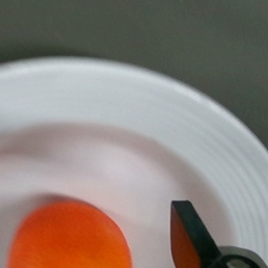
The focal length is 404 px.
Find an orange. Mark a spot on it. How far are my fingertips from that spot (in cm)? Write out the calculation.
Where the fingertips would meet: at (54, 228), depth ≈ 16.4 cm
Orange: at (68, 259), depth ≈ 16.6 cm
Forward = object depth - fingertip depth = 16.6 - 16.4 = 0.2 cm
Right of the fingertips ≈ 0.5 cm
Down from the fingertips ≈ 1.4 cm
Total distance = √(forward² + right² + down²) = √(0.2² + 0.5² + 1.4²) = 1.5 cm
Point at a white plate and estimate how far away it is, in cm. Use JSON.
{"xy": [87, 103], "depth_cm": 17.7}
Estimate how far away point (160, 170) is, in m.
0.200
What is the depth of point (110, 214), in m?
0.211
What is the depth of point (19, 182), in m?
0.206
